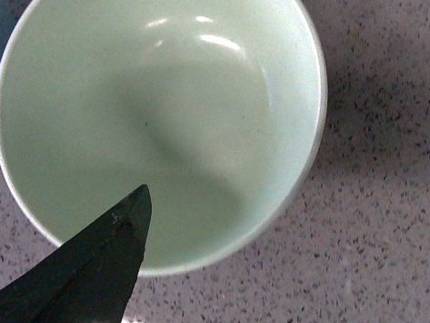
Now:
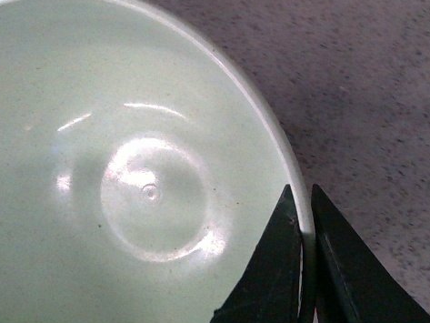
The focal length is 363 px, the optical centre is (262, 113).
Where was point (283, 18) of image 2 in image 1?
out of view
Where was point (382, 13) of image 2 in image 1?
out of view
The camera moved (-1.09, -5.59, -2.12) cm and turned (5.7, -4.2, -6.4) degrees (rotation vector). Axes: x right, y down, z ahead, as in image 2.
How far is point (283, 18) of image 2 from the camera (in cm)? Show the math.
Same point in image 1: out of view, so can't triangulate
Depth by eye ~ 24.0 cm
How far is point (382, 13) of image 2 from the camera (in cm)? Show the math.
Same point in image 1: out of view, so can't triangulate
Depth by eye ~ 22.9 cm
